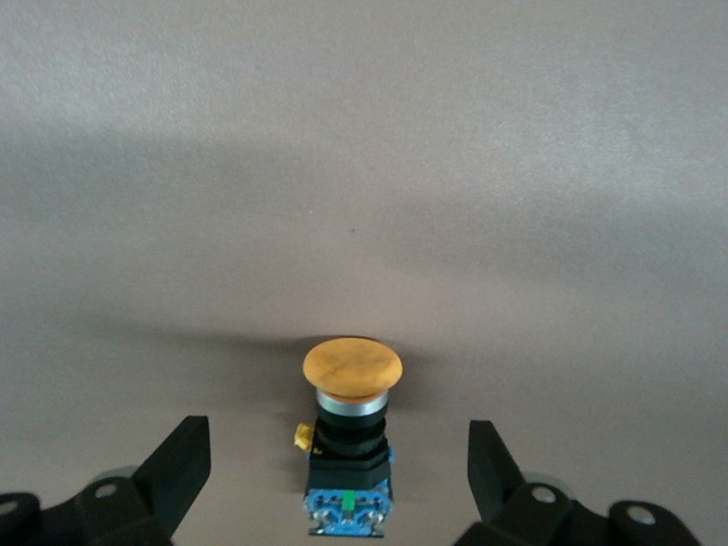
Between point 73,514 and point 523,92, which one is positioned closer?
point 73,514

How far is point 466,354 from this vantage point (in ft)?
0.63

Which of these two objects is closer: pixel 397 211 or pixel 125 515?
pixel 125 515

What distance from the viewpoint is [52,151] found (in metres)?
0.17

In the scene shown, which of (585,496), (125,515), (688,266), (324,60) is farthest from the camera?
(585,496)

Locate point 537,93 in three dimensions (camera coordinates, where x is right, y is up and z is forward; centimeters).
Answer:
(6.4, 6.9, 16.5)

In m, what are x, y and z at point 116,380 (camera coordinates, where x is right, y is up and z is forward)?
(-0.111, -0.046, 0.194)

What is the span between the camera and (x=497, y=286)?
18.4 cm

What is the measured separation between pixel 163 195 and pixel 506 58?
0.14 m

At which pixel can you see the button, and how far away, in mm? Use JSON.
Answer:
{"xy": [349, 444], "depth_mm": 173}

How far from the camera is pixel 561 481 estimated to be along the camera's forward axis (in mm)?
210

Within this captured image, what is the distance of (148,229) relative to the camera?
6.97 inches

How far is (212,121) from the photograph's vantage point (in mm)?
167

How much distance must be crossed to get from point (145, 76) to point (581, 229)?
0.589 ft

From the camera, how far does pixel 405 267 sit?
0.597ft

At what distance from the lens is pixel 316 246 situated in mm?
180

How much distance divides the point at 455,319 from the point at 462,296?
10mm

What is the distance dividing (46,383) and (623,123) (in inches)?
10.45
